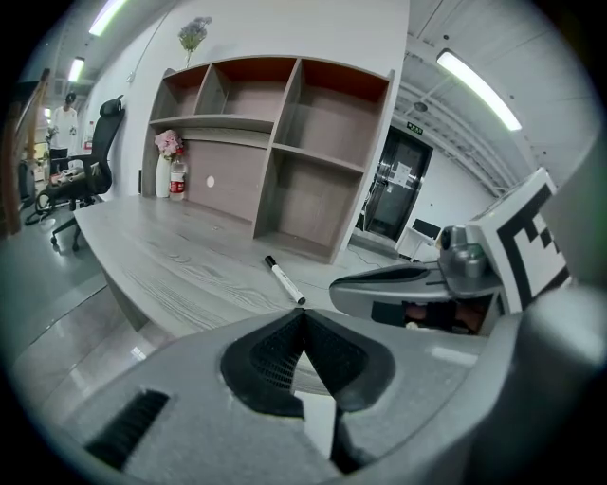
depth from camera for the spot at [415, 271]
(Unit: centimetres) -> 11.1 centimetres
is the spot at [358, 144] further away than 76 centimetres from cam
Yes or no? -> no
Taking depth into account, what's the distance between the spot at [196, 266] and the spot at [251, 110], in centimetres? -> 55.1 centimetres
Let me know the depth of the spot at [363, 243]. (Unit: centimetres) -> 300.1 centimetres
